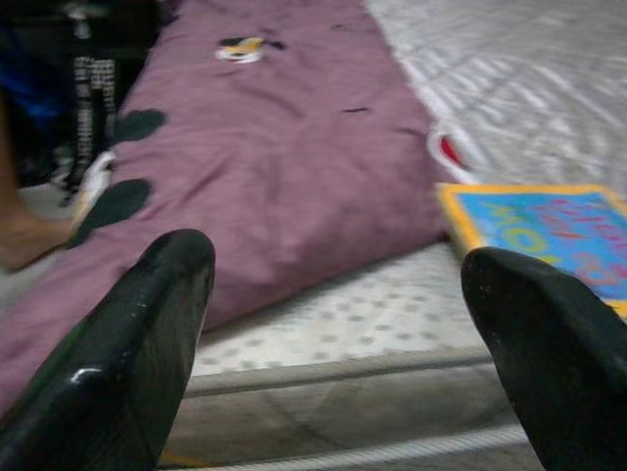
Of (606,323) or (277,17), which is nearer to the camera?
(606,323)

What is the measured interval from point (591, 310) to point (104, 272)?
294mm

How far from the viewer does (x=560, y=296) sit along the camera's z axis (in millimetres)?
68

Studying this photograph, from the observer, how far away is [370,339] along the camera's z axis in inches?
11.55

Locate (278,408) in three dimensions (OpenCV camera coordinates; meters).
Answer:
(-0.025, 0.118, 0.270)

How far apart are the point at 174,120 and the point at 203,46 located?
12.21 inches

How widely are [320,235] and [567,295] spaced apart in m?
0.231

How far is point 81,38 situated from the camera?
1.001 m

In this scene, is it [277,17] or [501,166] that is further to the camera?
[277,17]

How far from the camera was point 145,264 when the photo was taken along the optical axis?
0.078 metres

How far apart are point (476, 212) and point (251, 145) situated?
0.242 metres

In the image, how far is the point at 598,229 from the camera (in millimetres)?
368

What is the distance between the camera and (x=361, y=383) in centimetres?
27.6

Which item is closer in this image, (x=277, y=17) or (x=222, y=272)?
(x=222, y=272)

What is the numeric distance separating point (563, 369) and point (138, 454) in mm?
70

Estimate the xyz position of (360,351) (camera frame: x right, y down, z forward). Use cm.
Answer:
(3.2, 8.4, 28.6)

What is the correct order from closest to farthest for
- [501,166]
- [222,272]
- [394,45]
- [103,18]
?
[222,272] → [501,166] → [394,45] → [103,18]

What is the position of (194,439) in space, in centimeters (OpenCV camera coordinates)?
(-8.2, 14.0, 27.1)

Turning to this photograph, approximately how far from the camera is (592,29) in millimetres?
849

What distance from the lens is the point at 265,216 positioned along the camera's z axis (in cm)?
29.5

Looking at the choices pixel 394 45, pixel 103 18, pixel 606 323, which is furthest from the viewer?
pixel 103 18

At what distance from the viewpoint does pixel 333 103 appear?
51.5 centimetres

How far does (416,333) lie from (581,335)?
245mm
